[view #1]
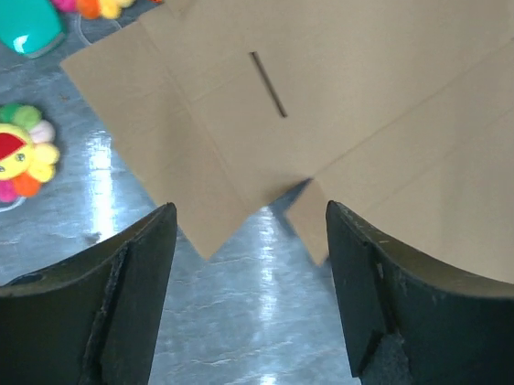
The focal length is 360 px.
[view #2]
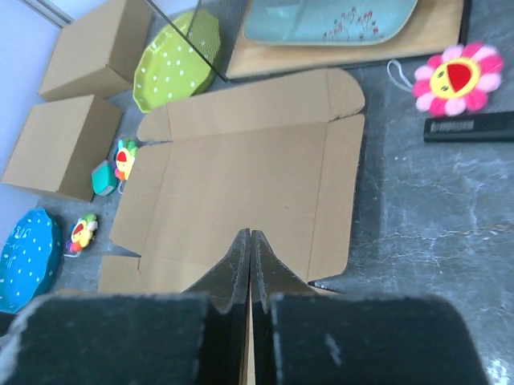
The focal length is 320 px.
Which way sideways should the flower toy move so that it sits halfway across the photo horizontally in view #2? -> Left
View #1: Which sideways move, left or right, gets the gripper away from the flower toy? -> Right
